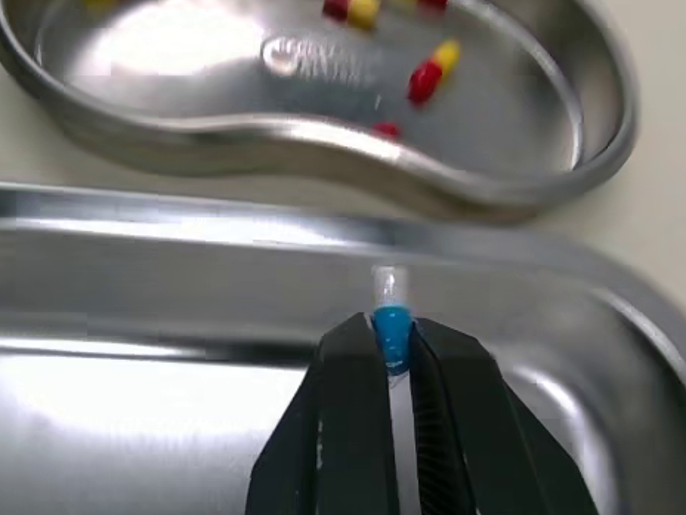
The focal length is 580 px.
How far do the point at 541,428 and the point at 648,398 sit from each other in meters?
0.070

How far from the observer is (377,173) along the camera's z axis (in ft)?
0.484

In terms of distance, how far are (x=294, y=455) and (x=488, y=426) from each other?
0.023 meters

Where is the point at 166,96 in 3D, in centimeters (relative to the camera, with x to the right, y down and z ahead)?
(-5.1, -4.6, 16.9)

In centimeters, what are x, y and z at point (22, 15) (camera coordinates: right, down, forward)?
(-8.7, -6.5, 15.9)

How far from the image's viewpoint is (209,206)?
12.4cm

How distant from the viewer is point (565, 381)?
0.135 m

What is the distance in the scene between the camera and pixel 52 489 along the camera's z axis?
4.44 inches

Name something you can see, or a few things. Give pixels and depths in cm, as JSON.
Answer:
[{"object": "blue-white capsule", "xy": [389, 321], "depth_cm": 10.7}]

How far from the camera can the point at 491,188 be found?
14.5 centimetres

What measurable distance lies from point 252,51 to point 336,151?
0.065m

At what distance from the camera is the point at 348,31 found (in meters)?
0.198

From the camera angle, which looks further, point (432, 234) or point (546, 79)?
point (546, 79)

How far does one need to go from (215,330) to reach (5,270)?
0.144 feet

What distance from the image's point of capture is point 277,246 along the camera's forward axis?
0.121 m

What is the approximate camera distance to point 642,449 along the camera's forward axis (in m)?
0.122

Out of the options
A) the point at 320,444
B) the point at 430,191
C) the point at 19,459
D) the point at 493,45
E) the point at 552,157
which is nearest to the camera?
the point at 320,444

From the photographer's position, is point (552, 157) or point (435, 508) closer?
point (435, 508)
